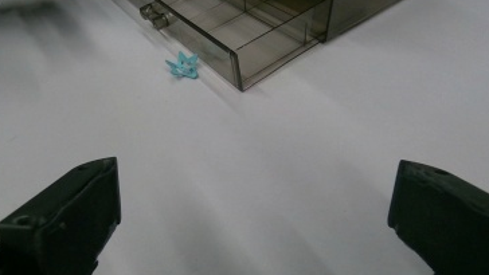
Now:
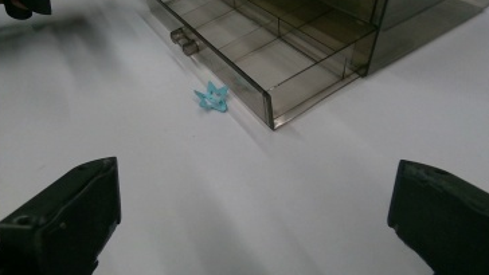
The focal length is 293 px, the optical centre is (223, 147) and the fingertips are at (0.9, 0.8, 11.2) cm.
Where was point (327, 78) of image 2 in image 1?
[289, 44]
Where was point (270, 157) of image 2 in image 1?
[240, 115]
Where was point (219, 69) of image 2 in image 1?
[189, 41]
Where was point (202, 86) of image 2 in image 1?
[172, 57]
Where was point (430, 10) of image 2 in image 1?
out of view
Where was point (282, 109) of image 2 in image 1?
[250, 72]
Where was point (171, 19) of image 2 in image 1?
out of view
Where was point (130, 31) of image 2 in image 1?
[101, 12]
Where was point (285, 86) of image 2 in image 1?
[251, 49]
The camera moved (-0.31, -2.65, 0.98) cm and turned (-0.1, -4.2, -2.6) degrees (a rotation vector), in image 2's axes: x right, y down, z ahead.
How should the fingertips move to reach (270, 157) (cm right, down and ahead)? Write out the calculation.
Match in image 1: (240, 115)
Lens distortion: small
Without the rotation = (240, 115) rotated by (0.1, 4.2, 2.6) degrees = (263, 116)
Parallax in y = 116 - 157 = -41 px
Pixels from centre = 116 - 147 = -31 px
Depth = (focal length · move down - pixels from centre · move ahead) / parallax = (293 · (-2.65) - (-31) · 0.98) / (-41) = (-776.45 - (-30.38)) / (-41) = -746.07 / (-41) = 18.2 cm
Right of the camera = (x - centre x) · depth / focal length = (270 - 223) · 18.2 / 293 = 2.9 cm
Down from the camera = (y - centre y) · depth / focal length = (157 - 147) · 18.2 / 293 = 0.6 cm
Offset = (right, down, depth) - fingertips = (2.9, 0.6, 18.2) - (0.9, 0.8, 11.2) = (2.0, -0.2, 7.0) cm
Would closing now pinch that exact spot? no
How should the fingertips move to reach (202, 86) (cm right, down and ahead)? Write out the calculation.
Match in image 1: (172, 57)
Lens distortion: small
Without the rotation = (172, 57) rotated by (0.1, 4.2, 2.6) degrees = (198, 56)
Parallax in y = 56 - 86 = -30 px
Pixels from centre = 56 - 147 = -91 px
Depth = (focal length · move down - pixels from centre · move ahead) / parallax = (293 · (-2.65) - (-91) · 0.98) / (-30) = (-776.45 - (-89.18)) / (-30) = -687.27 / (-30) = 22.9 cm
Right of the camera = (x - centre x) · depth / focal length = (202 - 223) · 22.9 / 293 = -1.6 cm
Down from the camera = (y - centre y) · depth / focal length = (86 - 147) · 22.9 / 293 = -4.8 cm
Offset = (right, down, depth) - fingertips = (-1.6, -4.8, 22.9) - (0.9, 0.8, 11.2) = (-2.5, -5.6, 11.7) cm
Would closing now pinch that exact spot? no
